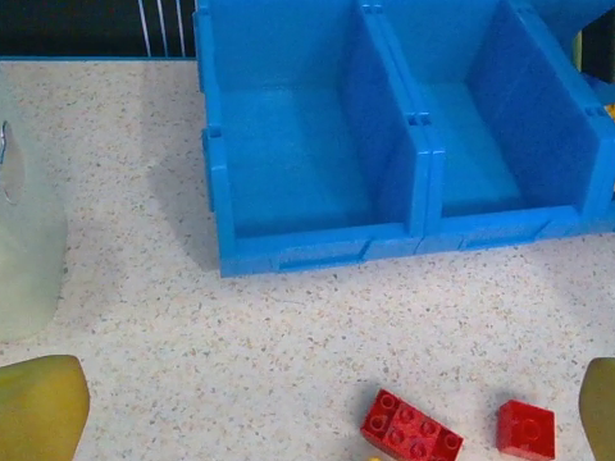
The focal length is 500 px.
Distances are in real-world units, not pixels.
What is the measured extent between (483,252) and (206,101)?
0.880ft

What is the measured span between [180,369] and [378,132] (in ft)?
0.785

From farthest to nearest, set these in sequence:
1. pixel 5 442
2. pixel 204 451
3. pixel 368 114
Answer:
pixel 368 114, pixel 204 451, pixel 5 442

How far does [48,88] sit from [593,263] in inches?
21.49

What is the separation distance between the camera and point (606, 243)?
0.459 meters

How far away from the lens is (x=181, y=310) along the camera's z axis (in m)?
0.385

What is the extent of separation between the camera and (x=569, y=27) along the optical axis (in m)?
0.512

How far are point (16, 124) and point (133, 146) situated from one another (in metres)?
0.156

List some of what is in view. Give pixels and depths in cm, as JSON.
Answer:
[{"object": "red brick", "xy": [413, 434], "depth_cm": 33.5}]

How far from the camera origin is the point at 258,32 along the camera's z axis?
0.468 metres

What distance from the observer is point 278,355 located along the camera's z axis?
0.374m

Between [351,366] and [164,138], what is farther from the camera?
[164,138]

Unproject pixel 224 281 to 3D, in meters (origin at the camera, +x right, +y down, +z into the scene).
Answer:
(-0.065, 0.040, 0.401)

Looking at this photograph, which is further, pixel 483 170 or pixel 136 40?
pixel 136 40

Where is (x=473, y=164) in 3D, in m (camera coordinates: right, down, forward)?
(0.165, -0.066, 0.488)

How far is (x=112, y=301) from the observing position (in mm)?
384

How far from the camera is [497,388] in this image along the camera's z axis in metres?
0.376

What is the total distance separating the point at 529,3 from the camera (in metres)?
0.474
